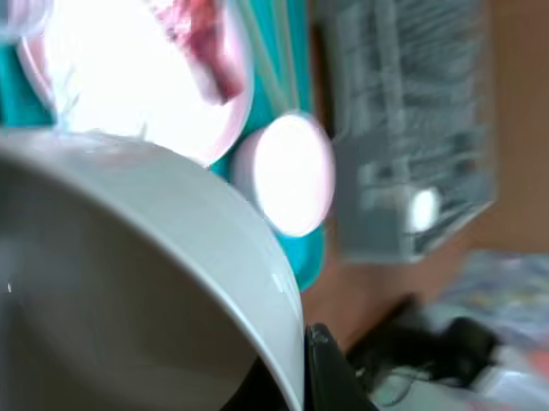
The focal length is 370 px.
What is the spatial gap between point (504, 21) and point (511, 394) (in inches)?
32.20

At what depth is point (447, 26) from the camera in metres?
0.68

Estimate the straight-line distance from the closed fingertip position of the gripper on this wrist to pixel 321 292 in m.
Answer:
0.40

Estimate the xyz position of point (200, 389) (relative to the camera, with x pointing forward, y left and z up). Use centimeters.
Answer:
(11.8, 2.3, -5.8)

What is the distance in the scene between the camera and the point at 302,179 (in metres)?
0.41

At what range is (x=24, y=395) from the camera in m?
0.12

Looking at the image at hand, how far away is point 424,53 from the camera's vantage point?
63.0cm

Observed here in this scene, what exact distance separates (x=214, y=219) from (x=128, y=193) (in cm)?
1.8

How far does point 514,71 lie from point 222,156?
0.83 m

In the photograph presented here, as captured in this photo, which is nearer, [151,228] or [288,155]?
[151,228]

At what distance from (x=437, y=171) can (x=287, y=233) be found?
1.621ft

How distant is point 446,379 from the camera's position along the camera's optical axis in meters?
0.48

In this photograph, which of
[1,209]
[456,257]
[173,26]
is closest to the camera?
[1,209]

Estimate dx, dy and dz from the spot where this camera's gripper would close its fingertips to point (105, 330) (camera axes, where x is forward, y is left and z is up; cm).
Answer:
(2.7, 6.0, -0.6)

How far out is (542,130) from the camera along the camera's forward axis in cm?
81.9

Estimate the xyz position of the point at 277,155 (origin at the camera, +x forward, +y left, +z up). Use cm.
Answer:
(38.4, -0.4, 5.1)

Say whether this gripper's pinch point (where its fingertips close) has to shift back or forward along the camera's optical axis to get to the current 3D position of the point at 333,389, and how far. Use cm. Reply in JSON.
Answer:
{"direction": "back", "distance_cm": 3.6}

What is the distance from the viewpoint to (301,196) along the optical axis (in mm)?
408

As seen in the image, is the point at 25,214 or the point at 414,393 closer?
the point at 25,214

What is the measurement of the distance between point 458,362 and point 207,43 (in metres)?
0.48

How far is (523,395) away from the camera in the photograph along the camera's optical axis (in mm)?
439

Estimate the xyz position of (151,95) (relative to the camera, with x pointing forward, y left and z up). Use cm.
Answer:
(29.5, 9.5, 8.6)

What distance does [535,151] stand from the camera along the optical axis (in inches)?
32.91

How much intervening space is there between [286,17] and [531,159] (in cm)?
74.4

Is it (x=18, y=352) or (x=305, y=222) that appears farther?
(x=305, y=222)

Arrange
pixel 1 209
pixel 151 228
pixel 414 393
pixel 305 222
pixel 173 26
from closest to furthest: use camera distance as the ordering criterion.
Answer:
pixel 151 228
pixel 1 209
pixel 173 26
pixel 305 222
pixel 414 393

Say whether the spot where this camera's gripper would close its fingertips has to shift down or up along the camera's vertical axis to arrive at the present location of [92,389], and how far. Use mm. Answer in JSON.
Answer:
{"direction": "down", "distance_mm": 27}
